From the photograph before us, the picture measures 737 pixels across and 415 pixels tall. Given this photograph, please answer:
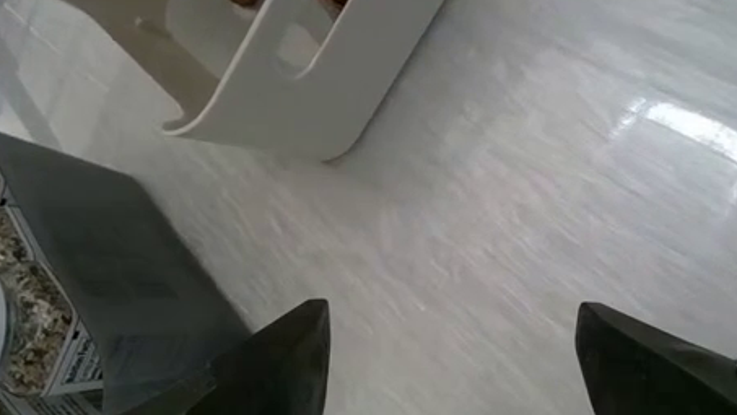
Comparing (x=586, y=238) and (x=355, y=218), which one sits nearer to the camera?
(x=586, y=238)

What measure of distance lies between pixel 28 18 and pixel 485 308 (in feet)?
1.520

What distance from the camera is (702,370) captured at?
7.0 centimetres

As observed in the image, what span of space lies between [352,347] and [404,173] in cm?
8.0

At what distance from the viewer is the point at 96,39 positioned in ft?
1.296

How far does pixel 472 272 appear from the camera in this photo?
0.666ft

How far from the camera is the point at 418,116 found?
228 mm

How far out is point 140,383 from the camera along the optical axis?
0.651 ft

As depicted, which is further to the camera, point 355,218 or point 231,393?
point 355,218

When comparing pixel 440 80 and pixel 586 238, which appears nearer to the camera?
pixel 586 238

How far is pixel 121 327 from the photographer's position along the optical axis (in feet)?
0.672

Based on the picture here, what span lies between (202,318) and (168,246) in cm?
6.4

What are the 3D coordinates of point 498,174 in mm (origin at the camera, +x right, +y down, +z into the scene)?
(51, -13, 203)

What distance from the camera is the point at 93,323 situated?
19.8 centimetres

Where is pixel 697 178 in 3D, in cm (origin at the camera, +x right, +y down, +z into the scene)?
(10.6, -1.0, 16.3)

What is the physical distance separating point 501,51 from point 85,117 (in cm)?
30.9

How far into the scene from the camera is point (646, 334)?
8.4 cm

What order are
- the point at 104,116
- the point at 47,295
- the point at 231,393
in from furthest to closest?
the point at 104,116 > the point at 47,295 > the point at 231,393

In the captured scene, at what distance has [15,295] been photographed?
207mm

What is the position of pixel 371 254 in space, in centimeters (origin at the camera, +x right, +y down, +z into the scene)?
(0.2, 2.1, 23.2)

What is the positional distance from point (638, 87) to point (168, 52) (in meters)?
0.240

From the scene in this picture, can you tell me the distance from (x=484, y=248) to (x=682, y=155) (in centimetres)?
7.6

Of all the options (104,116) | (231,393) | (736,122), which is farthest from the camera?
(104,116)
